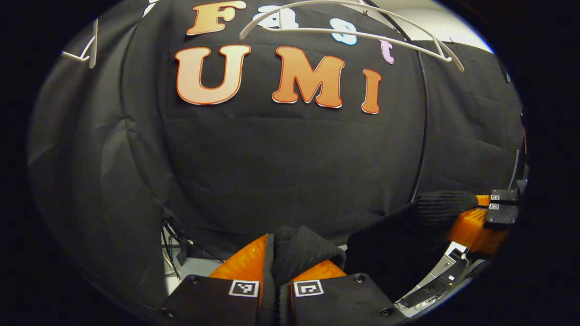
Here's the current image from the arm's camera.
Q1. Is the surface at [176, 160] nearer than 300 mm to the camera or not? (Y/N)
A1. N

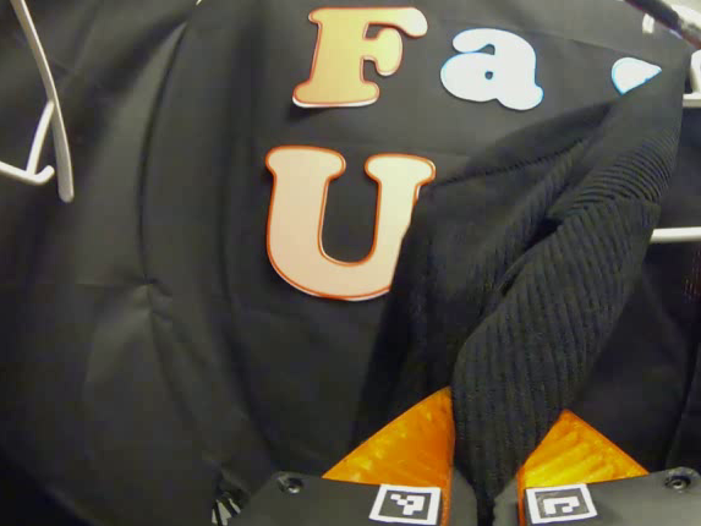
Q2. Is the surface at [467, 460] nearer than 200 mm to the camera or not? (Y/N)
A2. Y

